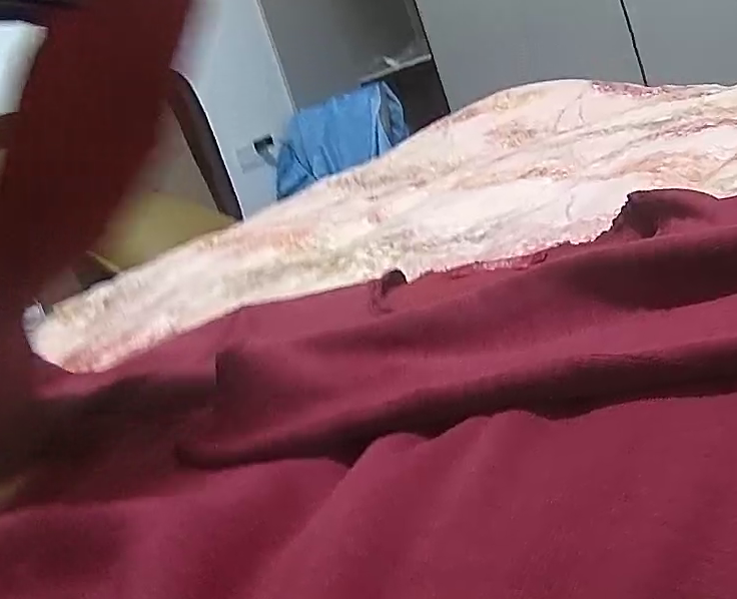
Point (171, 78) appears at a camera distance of 11 in.
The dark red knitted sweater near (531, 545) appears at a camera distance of 7 in.
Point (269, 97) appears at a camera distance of 116 in.
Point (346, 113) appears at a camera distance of 110 in.
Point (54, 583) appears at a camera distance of 9 in.
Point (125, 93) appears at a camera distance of 11 in.
